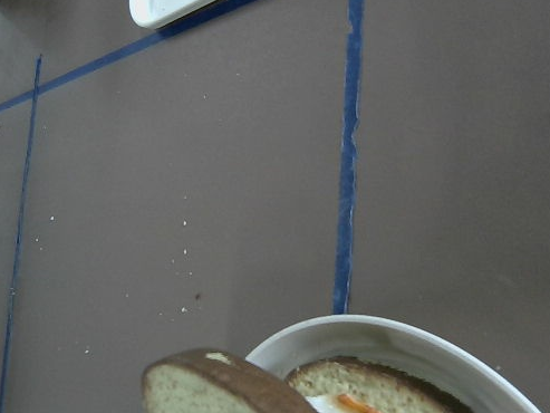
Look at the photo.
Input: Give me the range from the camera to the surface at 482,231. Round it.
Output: around 0.22 m
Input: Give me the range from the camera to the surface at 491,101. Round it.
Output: around 0.22 m
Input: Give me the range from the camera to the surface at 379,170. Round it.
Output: around 0.26 m
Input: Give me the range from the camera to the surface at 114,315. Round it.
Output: around 0.40 m
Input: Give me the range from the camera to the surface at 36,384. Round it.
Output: around 0.47 m
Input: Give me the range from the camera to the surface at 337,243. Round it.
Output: around 0.27 m
